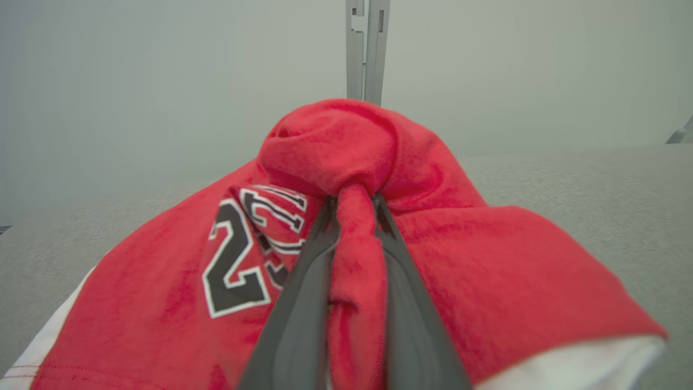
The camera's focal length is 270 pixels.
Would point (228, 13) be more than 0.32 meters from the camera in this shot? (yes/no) yes
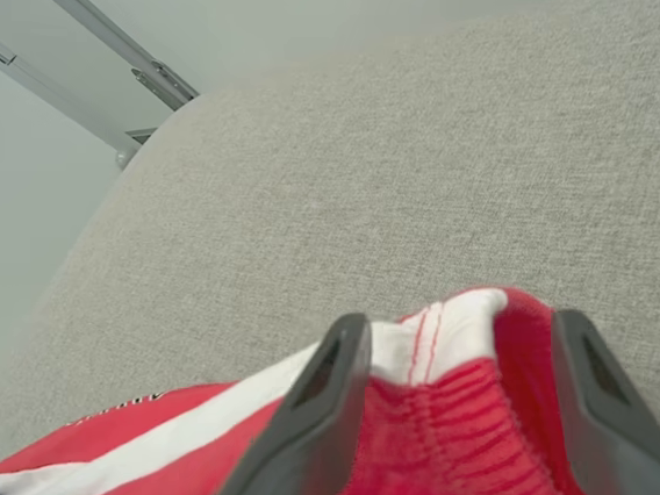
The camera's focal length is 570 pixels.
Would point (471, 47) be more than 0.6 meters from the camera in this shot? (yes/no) no
